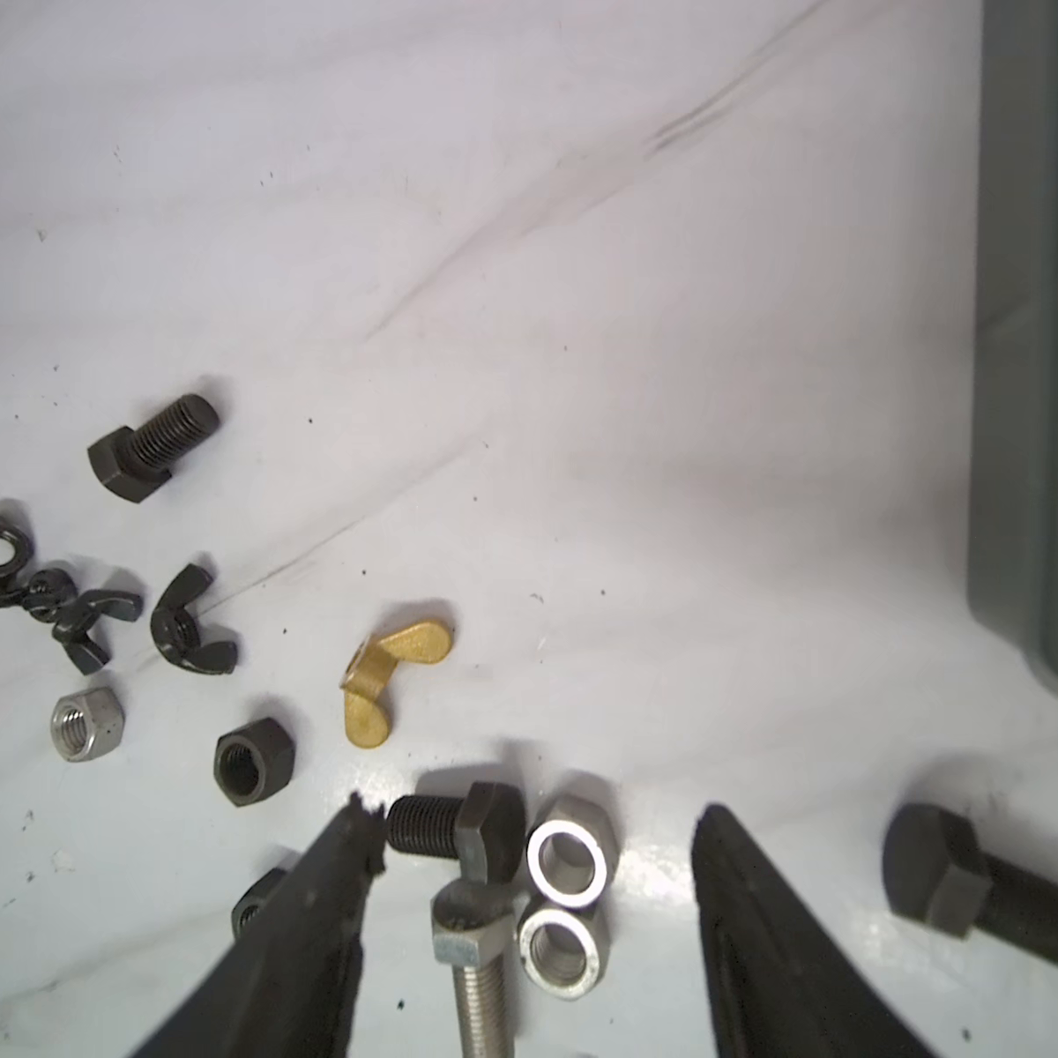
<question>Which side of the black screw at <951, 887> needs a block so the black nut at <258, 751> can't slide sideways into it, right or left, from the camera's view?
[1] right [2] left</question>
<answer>[2]</answer>
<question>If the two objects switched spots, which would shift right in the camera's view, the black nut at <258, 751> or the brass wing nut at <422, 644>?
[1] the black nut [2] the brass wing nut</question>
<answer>[1]</answer>
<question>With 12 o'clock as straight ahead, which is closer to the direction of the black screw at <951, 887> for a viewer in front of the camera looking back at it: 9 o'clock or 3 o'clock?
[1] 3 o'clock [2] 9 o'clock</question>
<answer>[2]</answer>
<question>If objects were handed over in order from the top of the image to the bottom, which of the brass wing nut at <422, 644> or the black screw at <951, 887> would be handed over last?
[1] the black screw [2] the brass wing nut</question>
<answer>[1]</answer>
